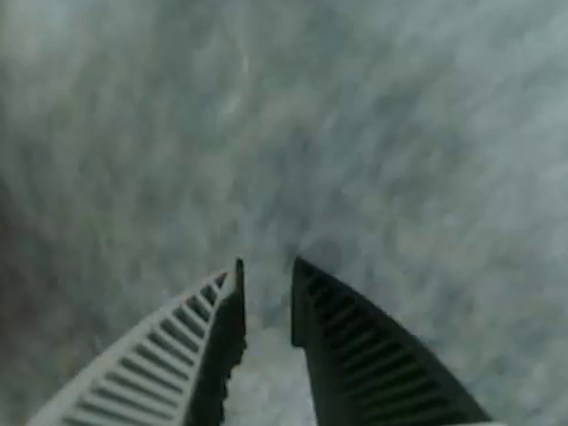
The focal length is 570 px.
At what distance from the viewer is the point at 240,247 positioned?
126 mm

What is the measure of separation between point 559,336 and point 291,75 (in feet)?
0.249

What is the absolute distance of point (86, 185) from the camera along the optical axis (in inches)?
5.05

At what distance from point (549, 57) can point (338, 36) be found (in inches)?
1.50

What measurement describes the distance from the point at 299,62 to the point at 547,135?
0.048 metres

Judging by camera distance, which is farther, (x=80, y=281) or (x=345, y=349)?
(x=80, y=281)

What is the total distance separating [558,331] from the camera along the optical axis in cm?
11.8

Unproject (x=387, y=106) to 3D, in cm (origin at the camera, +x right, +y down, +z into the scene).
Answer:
(2.0, -2.0, 11.0)

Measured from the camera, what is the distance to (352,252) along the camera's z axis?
4.77 inches

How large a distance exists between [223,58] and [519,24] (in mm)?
55

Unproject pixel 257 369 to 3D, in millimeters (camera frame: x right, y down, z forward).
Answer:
(-6, 36, 136)

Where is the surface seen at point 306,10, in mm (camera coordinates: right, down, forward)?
(4, -38, 107)

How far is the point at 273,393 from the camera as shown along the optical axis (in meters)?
0.137

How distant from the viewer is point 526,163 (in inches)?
4.27

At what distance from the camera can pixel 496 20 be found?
10.1 centimetres

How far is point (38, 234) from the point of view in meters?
0.135

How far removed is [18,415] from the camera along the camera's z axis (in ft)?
0.503

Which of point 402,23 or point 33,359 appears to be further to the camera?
point 33,359
